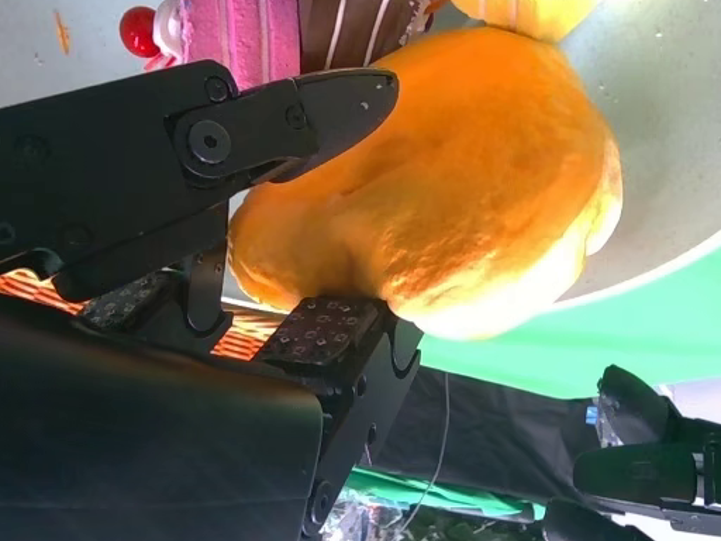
camera to the surface at [162, 34] distance pls
Report lengths in inches.
5.8 inches
Which one is more distant from the lens: the surface at [109, 210] or the surface at [527, 468]?
the surface at [527, 468]
farther from camera: the surface at [524, 431] or the surface at [182, 85]?
the surface at [524, 431]
Need depth of the surface at [656, 414] from the camera. Report lengths in inches.
9.9 inches
What is the distance between the camera and the surface at [427, 529] in inches?
147.7 inches
